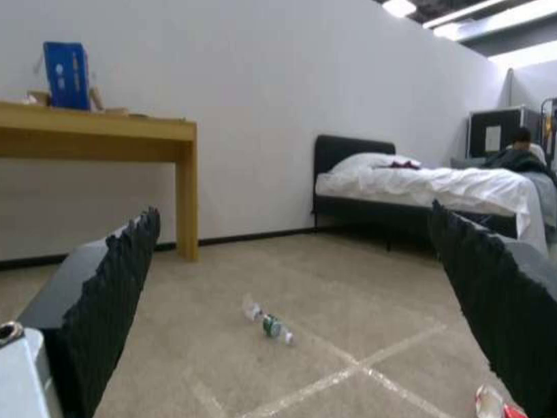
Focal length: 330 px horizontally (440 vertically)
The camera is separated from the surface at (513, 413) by 0.90 metres.
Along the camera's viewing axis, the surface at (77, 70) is 2.00 metres out.
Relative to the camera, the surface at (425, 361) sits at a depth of 1.24 metres.
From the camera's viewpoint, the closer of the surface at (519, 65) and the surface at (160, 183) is the surface at (160, 183).
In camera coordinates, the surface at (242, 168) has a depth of 3.15 metres.
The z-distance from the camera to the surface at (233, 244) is 3.12 metres.
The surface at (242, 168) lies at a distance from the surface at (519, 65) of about 5.86 metres.
